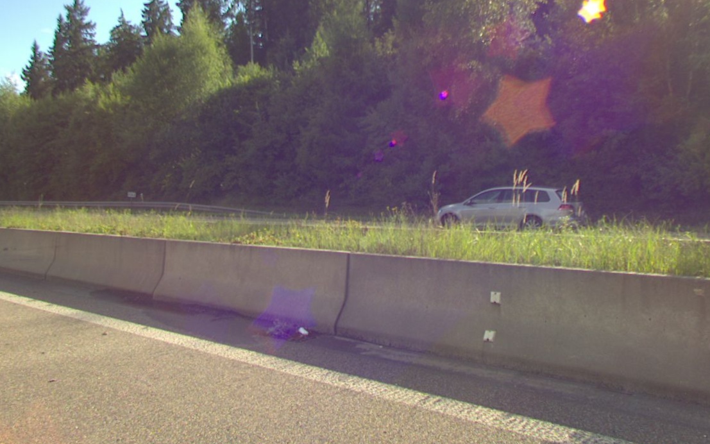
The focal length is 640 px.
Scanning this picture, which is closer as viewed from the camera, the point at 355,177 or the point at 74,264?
the point at 74,264

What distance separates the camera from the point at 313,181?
1505 inches

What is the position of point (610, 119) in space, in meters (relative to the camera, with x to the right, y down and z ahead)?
(10.36, -4.06, 26.29)

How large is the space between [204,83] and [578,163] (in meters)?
27.8

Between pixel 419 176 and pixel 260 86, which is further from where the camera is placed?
pixel 260 86

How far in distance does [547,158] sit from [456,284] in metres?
24.1

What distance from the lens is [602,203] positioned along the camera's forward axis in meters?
17.1

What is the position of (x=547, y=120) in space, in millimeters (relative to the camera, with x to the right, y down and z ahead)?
(8354, -4326, 28037)

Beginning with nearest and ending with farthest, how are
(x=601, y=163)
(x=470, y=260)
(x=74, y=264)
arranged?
1. (x=470, y=260)
2. (x=74, y=264)
3. (x=601, y=163)

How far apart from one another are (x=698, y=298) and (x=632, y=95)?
22371 mm

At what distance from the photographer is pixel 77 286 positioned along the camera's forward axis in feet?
34.2

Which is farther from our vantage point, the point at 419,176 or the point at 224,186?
the point at 224,186

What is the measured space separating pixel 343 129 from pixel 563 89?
1326cm

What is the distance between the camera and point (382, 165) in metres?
34.9

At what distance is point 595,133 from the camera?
2629 cm

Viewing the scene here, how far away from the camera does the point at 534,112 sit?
95.3 ft

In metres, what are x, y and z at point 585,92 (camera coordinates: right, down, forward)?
(9.15, -5.02, 25.61)

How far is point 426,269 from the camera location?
244 inches

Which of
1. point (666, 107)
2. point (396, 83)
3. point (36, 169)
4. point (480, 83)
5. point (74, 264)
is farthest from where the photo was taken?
point (36, 169)

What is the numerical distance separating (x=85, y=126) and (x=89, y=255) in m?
46.7

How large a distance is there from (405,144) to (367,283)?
27517 mm

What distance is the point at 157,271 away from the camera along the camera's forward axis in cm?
922

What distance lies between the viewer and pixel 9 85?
65.6 m
